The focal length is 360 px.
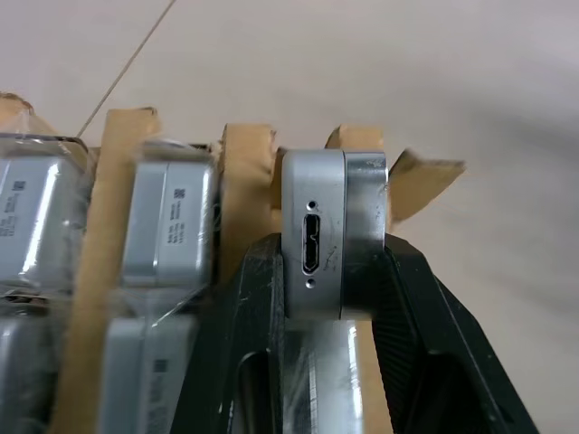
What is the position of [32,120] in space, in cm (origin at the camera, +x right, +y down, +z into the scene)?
(-10.5, -4.0, 14.2)

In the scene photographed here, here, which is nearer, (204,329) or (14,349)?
(204,329)

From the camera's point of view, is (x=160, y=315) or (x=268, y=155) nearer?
(x=160, y=315)

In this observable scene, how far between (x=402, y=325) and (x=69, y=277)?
102 mm

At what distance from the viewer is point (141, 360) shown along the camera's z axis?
8.8 cm

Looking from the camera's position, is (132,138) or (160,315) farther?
(132,138)

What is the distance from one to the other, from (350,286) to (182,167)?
6.9cm

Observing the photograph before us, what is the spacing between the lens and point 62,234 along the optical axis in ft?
0.37

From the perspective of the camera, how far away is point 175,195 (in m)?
0.11

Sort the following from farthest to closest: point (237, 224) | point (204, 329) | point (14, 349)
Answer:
point (237, 224) → point (14, 349) → point (204, 329)

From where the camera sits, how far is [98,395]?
0.310 ft

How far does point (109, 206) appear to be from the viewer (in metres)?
0.12

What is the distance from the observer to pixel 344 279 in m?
0.08

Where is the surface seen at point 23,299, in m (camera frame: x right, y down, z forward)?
(-0.076, 0.023, 0.100)

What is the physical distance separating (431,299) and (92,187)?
116 millimetres

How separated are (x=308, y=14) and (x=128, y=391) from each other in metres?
0.23

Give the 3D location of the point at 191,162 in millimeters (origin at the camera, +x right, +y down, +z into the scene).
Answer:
(-33, -19, 120)

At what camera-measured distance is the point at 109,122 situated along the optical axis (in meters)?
0.13

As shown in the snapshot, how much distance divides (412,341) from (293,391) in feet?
0.13

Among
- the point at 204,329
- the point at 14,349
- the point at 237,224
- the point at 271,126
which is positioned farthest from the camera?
the point at 271,126

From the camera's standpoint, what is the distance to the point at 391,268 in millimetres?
72

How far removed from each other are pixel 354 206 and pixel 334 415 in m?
0.05

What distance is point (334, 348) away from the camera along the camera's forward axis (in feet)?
0.28
